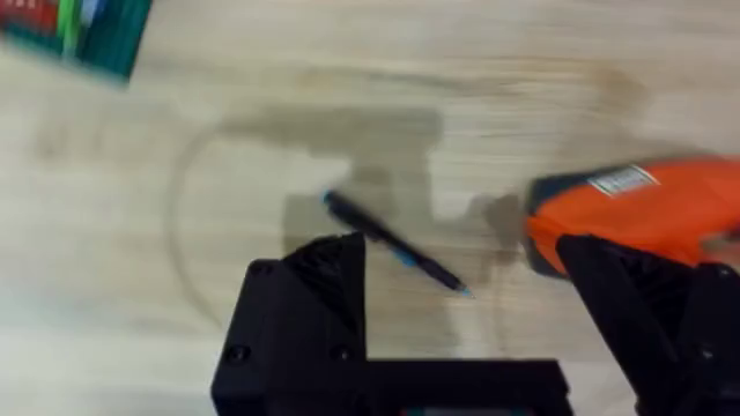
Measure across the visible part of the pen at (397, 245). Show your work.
Real size ≈ 14.5 cm
Edges: (323, 196), (470, 294)
Size in pixels = √((470 − 323)² + (294 − 196)²) = 177 px
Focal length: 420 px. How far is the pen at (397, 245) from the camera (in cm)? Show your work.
Depth = focal length × real size / size in pixels = 420 × 14.5 / 177 = 34.4 cm
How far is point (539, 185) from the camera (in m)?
0.34
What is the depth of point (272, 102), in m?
0.33
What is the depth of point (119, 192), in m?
0.33
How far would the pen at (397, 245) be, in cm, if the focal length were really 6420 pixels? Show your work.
Depth = focal length × real size / size in pixels = 6420 × 14.5 / 177 = 525.9 cm
